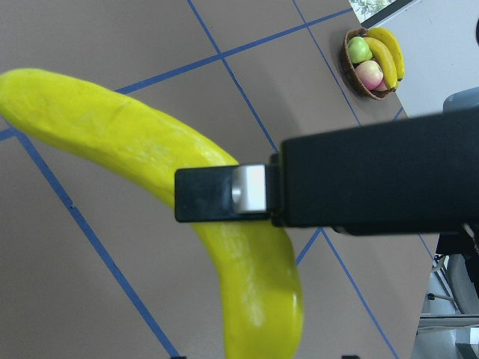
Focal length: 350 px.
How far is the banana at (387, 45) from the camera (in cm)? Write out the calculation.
True size ≈ 15.9 cm
Opposite edges: (375, 28), (404, 69)
Size in the image = √((404 - 375)² + (69 - 28)²) = 50 px
Distance from the camera = focal length × true size / size in the image = 350 × 15.9 / 50 = 111.3 cm
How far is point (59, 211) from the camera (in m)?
0.39
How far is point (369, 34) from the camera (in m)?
1.07
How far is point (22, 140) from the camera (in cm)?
38.8
